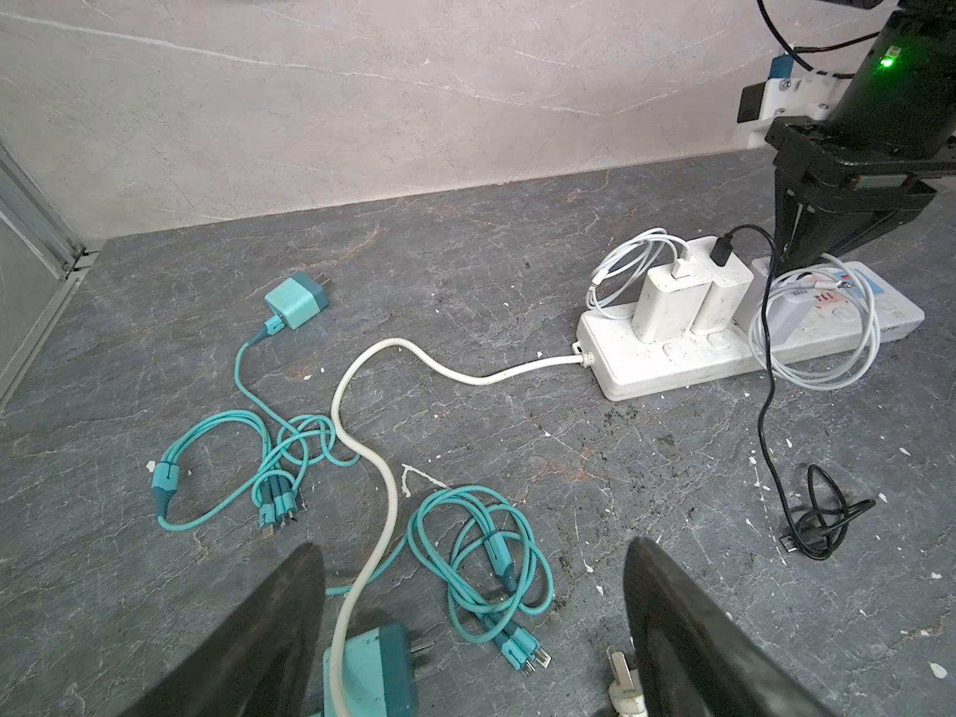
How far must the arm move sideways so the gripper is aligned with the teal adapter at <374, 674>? left: 5.4 centimetres
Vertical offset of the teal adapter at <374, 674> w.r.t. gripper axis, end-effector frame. down: 15.7 centimetres
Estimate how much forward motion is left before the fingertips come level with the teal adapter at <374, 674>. 5.4 centimetres
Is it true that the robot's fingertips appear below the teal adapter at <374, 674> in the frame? no
